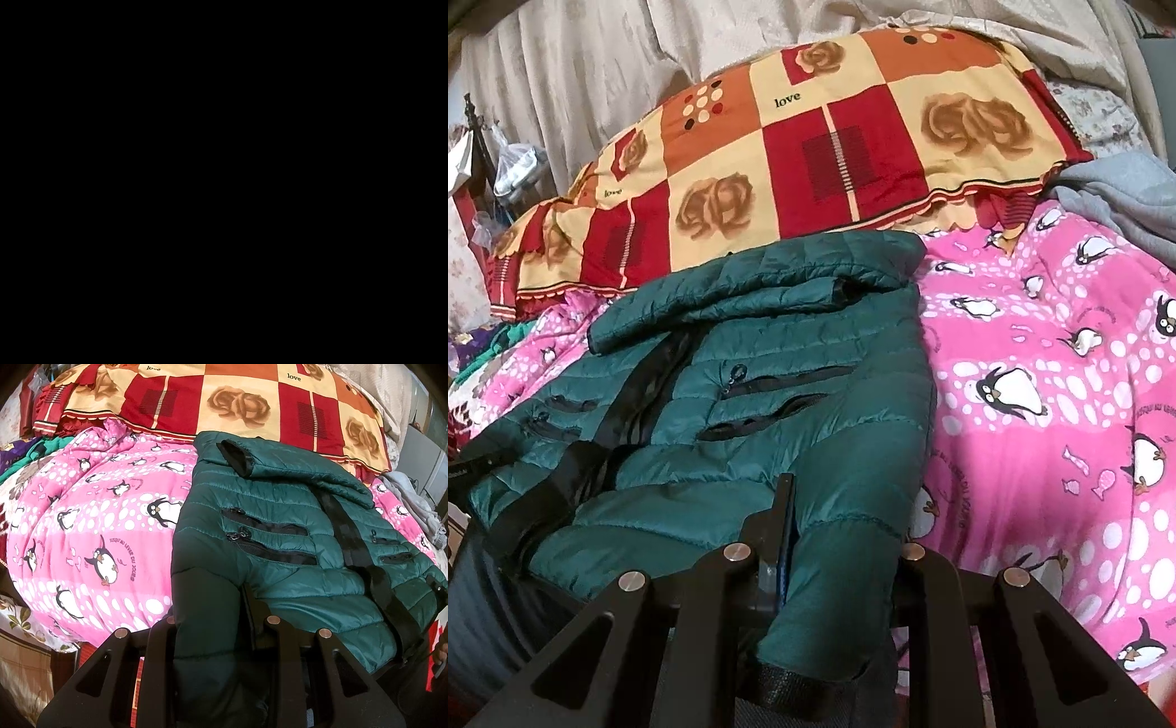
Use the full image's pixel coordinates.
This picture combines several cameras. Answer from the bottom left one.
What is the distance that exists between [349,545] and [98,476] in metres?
0.475

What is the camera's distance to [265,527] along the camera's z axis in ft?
0.572

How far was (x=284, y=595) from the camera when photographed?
0.421 ft

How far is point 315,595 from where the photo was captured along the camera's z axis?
130 mm

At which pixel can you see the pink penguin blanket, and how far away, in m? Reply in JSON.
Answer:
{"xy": [92, 537], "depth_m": 0.176}

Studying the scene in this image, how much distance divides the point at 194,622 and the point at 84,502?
28.2 cm

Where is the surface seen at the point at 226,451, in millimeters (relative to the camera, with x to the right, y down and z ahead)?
(8, -149, 238)

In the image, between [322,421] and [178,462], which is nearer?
[178,462]

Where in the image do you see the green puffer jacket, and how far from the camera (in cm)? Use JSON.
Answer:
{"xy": [294, 537], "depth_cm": 17.2}

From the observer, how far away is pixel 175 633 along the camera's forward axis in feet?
0.250

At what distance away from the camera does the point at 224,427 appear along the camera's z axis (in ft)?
1.456

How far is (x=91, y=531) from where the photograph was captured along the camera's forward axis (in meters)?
0.181

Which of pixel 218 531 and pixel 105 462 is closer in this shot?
pixel 218 531

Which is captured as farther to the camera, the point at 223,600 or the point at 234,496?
the point at 234,496

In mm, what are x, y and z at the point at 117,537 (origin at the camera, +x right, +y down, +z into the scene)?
(-124, -13, 178)

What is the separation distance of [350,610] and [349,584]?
31mm

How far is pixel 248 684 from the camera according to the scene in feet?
0.215

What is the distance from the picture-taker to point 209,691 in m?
0.055

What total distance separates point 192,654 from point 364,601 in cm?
17.6
